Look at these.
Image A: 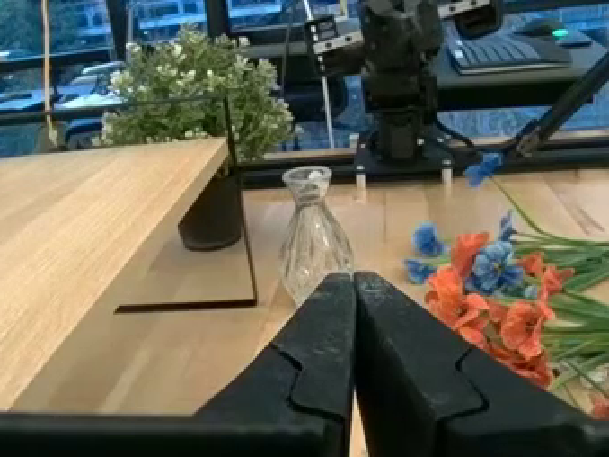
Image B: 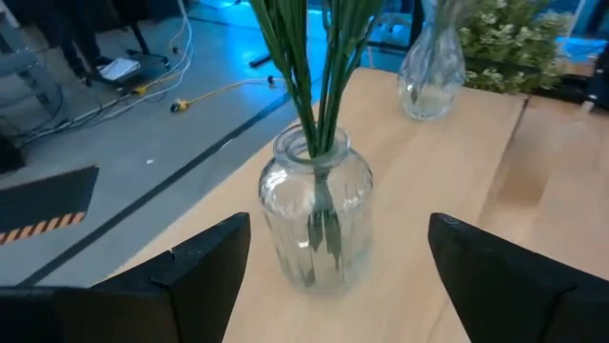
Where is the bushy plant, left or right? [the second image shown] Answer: Right.
